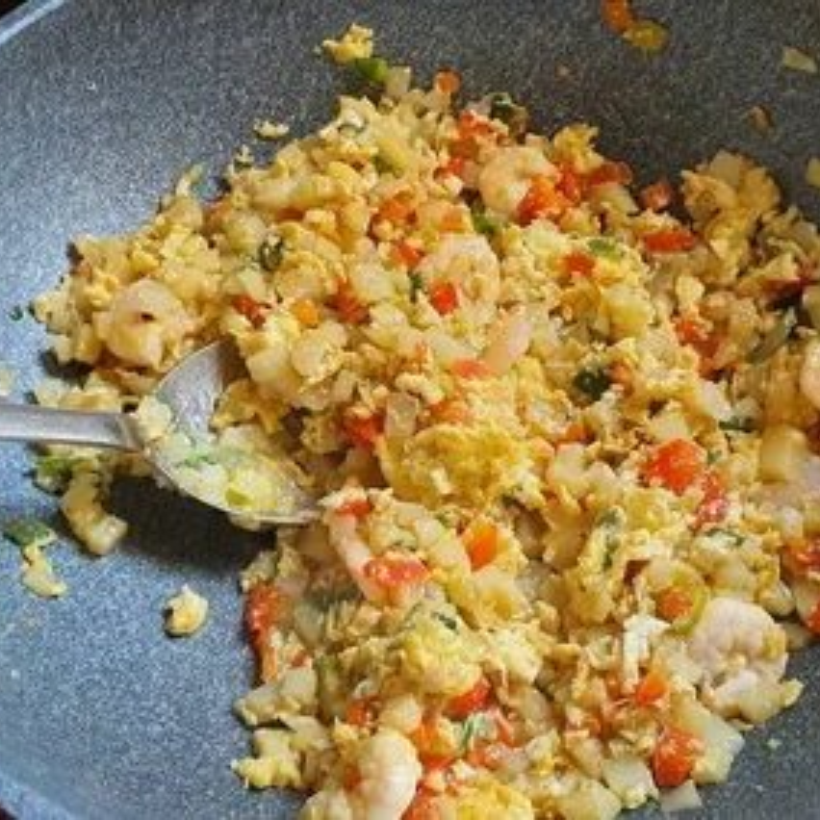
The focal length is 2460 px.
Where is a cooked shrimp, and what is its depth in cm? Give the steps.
Location: (737, 651)
Edge pixels: (726, 599), (737, 708)
Size in pixels = √((737 − 726)² + (708 − 599)²) = 110 px
Physical size ≈ 2.5 cm
Depth = focal length × physical size / size in pixels = 2460 × 2.5 / 110 = 55.9 cm
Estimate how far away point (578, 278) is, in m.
0.62
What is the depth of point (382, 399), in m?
0.59
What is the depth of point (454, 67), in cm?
64.1
